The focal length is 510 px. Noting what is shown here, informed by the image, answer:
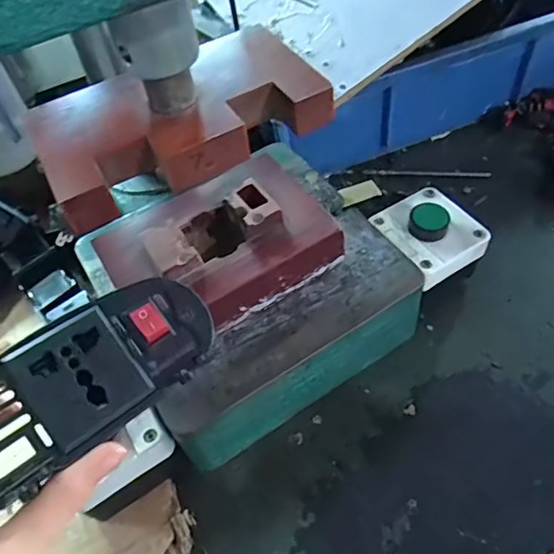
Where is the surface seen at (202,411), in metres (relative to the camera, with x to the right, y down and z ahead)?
(-0.044, 0.080, 0.307)

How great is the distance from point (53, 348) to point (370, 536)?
0.226m

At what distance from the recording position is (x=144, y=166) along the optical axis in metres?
0.252

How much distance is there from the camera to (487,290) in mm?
409

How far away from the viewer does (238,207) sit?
0.330 m

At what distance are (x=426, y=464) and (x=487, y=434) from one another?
46 mm

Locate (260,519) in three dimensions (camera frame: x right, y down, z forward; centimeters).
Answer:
(-1.0, 15.4, 32.5)

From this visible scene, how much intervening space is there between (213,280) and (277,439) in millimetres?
125

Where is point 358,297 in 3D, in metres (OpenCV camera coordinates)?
(0.054, 0.014, 0.340)

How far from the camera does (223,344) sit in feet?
1.080

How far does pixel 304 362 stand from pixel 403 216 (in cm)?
14.2

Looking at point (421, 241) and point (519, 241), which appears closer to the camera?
point (421, 241)

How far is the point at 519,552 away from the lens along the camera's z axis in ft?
0.985

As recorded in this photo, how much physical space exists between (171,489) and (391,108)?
1.186 ft

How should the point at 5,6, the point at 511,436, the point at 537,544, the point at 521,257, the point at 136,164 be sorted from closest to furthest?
the point at 5,6 < the point at 136,164 < the point at 537,544 < the point at 511,436 < the point at 521,257

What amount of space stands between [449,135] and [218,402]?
0.369m

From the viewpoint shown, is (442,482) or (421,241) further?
(421,241)

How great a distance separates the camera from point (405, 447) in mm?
343

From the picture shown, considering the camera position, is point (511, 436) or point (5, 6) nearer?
point (5, 6)

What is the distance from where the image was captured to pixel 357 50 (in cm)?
36.5

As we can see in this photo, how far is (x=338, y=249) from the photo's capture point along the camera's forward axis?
34.5cm

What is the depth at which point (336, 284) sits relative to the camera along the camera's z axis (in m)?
0.347

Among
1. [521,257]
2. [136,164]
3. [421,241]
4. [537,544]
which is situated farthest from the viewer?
[521,257]
